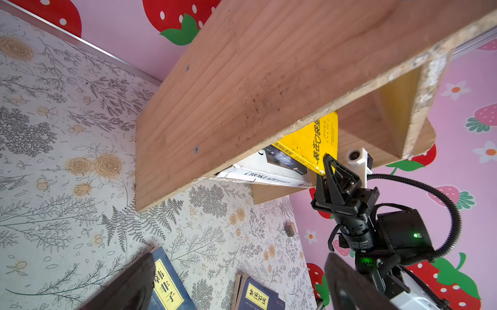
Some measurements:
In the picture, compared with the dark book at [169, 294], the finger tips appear higher.
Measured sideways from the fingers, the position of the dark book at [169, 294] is 13 cm to the left.
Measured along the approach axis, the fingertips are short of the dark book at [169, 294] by 12 cm.
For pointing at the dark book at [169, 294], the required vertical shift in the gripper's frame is down.
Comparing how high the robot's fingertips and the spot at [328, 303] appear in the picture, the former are higher.
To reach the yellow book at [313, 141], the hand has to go right.
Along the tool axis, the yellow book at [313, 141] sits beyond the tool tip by 22 cm.
